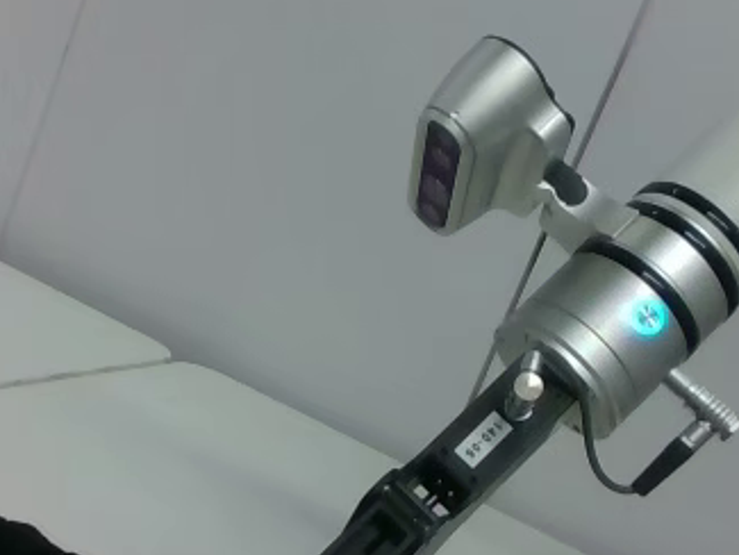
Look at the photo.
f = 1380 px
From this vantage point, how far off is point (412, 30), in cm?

85.7 centimeters

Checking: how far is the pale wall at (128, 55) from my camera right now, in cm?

91.5 centimeters

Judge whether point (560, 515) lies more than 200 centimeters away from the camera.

no

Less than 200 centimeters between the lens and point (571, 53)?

yes

